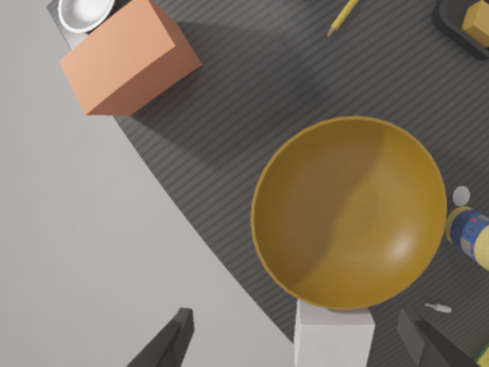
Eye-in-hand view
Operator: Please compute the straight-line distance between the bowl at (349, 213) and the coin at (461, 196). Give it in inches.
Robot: 5.5 inches.
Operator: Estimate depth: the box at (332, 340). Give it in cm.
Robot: 31.3 centimetres.
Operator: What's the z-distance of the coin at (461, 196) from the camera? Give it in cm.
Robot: 33.9 centimetres.
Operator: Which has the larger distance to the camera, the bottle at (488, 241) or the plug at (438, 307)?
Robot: The plug.
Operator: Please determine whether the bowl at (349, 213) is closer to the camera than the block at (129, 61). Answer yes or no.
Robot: No.
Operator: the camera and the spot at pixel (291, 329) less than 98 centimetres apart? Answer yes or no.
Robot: Yes.
